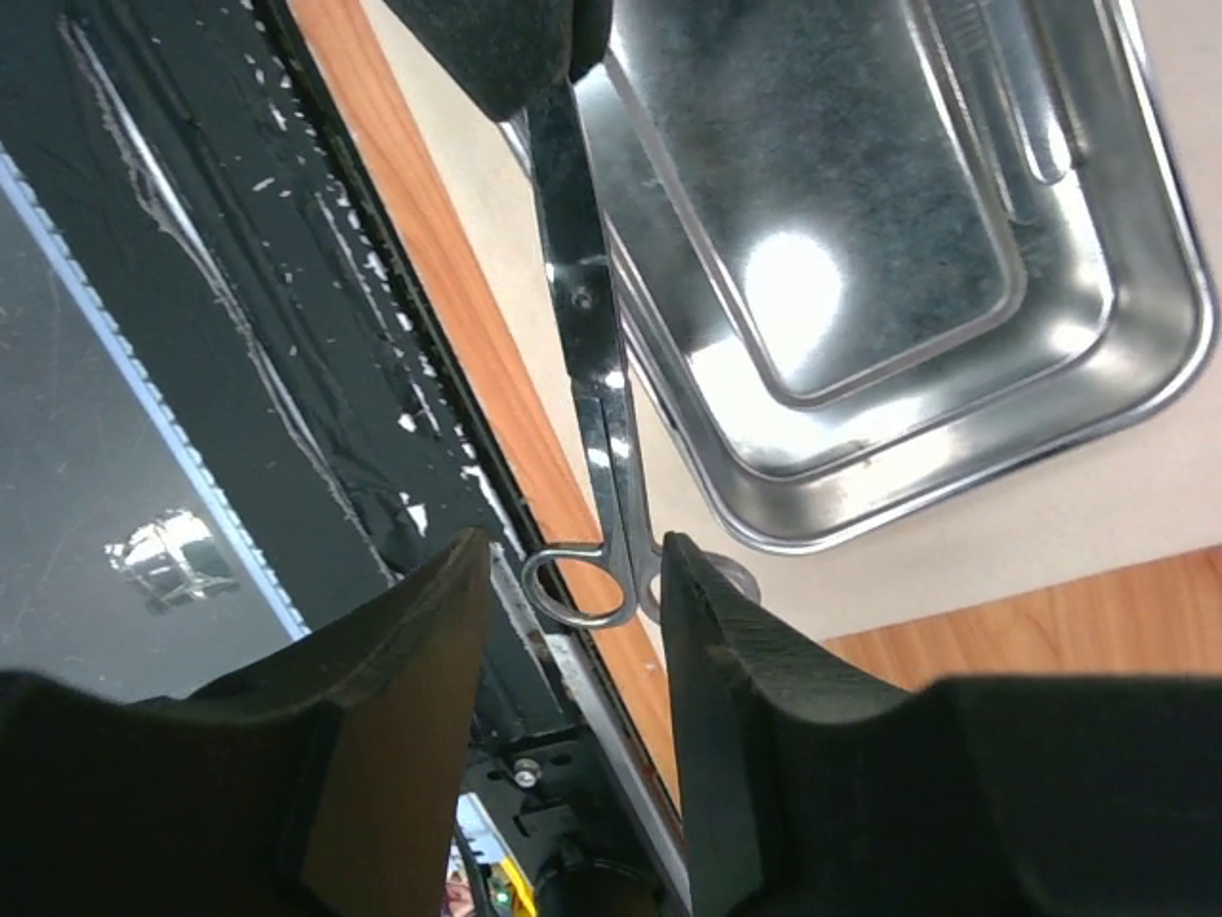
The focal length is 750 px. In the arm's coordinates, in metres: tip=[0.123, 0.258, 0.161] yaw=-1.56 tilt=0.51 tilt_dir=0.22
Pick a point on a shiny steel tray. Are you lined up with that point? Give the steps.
Shiny steel tray: pixel (909, 272)
Going straight down, the gripper lands at: (632, 368)
Offset right in the image ~ 0.096 m
Offset up in the image ~ 0.038 m
Image right, in the arm's axes = (cos(yaw), sin(yaw)) = (cos(-1.56), sin(-1.56)) = (0.011, -1.000)
Image up, in the arm's axes = (-sin(yaw), cos(yaw)) = (1.000, 0.011)
Move = offset right * image right + offset up * image up = 0.096 * (0.011, -1.000) + 0.038 * (1.000, 0.011) = (0.039, -0.096) m
Goal = tip + move = (0.123, 0.258) + (0.039, -0.096) = (0.162, 0.162) m
Distance to move = sqrt(0.039**2 + (-0.096)**2) = 0.104 m
Lined up (within 0.02 m)? 0.104 >= 0.02, so no
